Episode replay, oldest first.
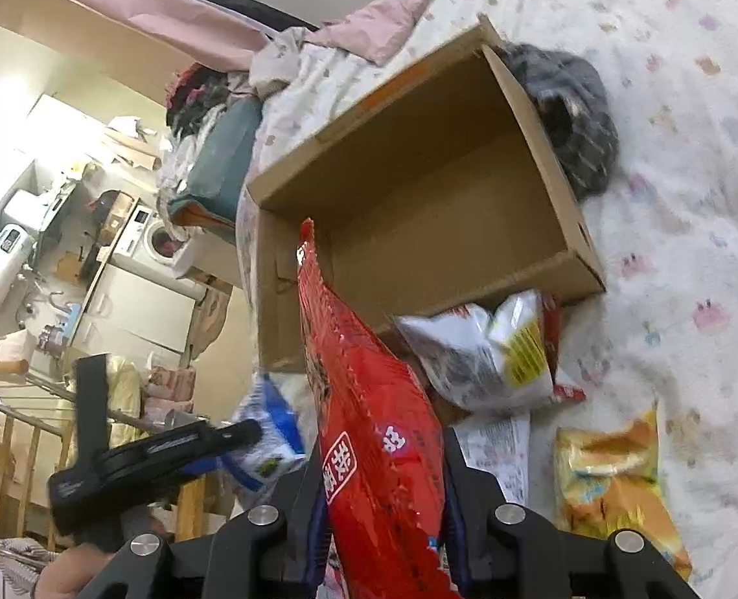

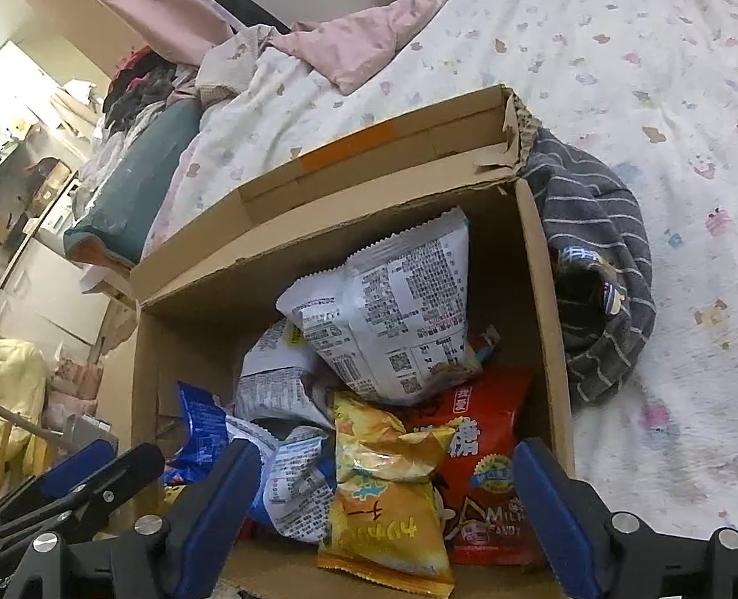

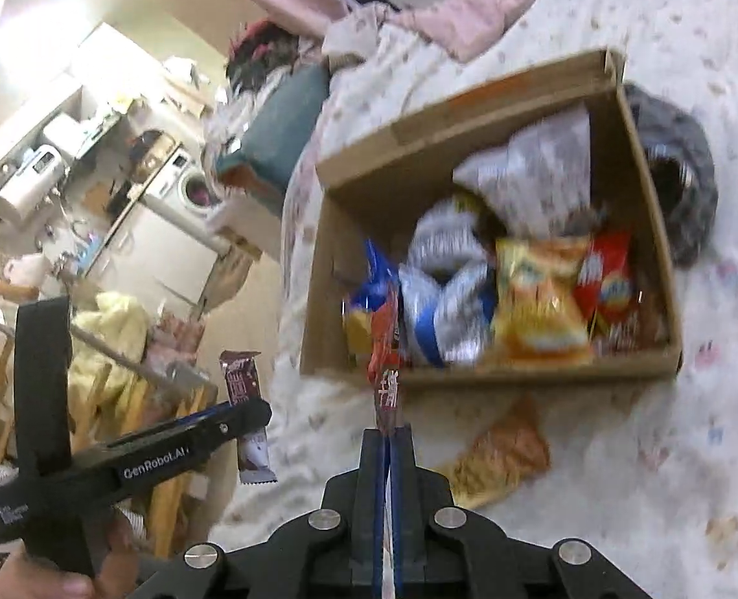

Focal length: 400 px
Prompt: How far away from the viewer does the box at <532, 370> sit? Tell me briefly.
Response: The box at <532, 370> sits about 202 mm away.

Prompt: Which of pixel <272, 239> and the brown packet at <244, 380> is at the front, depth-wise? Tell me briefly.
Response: Going with the brown packet at <244, 380>.

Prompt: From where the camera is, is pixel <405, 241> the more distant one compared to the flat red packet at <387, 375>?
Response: yes

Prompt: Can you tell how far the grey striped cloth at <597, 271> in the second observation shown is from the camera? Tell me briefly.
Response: 185 mm, roughly.

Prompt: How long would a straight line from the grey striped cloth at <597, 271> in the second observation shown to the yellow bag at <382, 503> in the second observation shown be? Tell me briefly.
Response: It comes to 158 mm.

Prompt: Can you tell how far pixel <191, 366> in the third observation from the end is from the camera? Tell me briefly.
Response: Close to 2480 mm.

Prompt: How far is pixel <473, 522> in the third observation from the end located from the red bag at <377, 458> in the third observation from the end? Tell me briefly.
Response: About 25 mm, straight-line.

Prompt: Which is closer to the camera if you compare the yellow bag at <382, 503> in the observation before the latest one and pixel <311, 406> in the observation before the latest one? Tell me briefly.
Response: The yellow bag at <382, 503> in the observation before the latest one, I think.

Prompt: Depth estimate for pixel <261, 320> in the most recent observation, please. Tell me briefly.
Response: The depth is 1865 mm.

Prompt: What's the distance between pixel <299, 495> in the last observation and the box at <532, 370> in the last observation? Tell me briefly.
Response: Just about 284 mm.

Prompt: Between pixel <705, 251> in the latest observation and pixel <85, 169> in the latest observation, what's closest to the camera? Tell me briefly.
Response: Pixel <705, 251> in the latest observation is in front.

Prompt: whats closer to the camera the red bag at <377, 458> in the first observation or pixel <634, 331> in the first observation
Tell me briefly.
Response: That would be the red bag at <377, 458> in the first observation.

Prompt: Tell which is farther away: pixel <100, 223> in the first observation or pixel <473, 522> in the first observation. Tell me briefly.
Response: Pixel <100, 223> in the first observation, it's more distant.

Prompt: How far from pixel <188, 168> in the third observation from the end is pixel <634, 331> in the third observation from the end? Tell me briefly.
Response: Estimated: 977 mm.

